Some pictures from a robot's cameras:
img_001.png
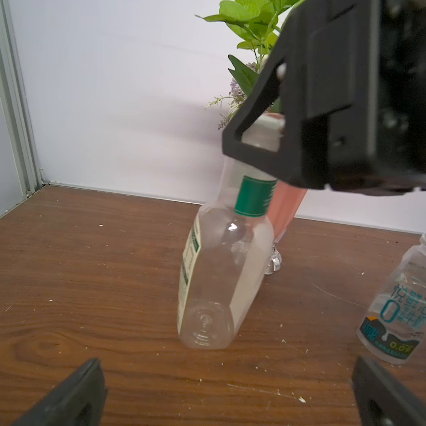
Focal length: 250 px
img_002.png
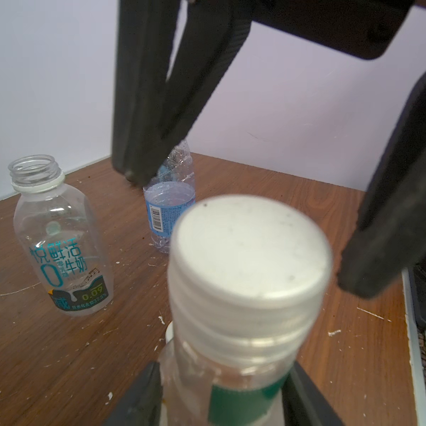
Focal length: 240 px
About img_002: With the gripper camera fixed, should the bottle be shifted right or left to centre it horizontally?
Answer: right
